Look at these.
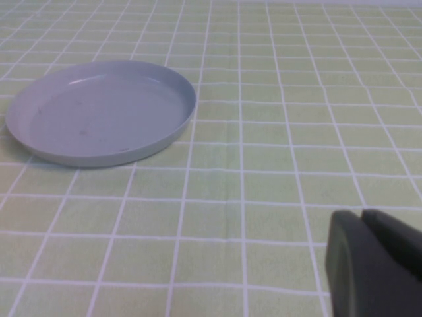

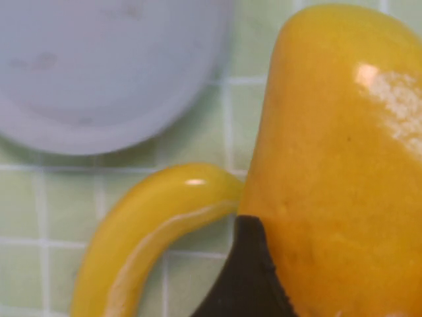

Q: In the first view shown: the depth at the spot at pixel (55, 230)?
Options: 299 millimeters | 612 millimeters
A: 299 millimeters
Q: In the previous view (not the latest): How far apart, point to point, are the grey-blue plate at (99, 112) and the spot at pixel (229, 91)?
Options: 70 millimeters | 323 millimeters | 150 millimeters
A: 150 millimeters
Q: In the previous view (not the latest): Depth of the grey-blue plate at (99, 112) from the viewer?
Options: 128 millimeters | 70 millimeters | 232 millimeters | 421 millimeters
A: 421 millimeters
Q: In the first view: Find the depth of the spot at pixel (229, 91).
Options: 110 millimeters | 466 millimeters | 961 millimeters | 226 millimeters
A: 466 millimeters
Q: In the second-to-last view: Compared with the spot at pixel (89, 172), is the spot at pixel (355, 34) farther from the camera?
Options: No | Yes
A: Yes
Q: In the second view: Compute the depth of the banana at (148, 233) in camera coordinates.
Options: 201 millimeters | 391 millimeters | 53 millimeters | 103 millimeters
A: 201 millimeters
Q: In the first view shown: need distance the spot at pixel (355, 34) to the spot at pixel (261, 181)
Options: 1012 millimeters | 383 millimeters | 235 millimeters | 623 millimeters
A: 383 millimeters
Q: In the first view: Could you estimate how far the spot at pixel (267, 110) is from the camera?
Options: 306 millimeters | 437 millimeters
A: 437 millimeters
